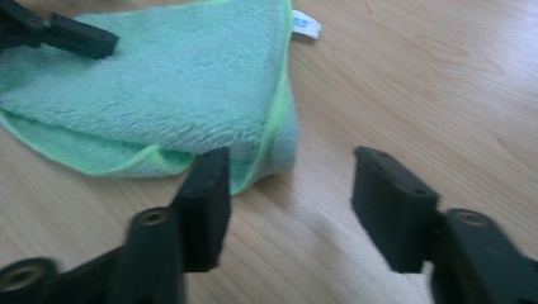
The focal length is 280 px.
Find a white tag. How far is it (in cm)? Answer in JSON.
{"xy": [307, 27], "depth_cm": 20.3}
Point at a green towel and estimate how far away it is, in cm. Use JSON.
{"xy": [122, 114], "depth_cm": 16.6}
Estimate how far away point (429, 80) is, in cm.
18.2
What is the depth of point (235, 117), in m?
0.152
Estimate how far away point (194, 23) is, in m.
0.210
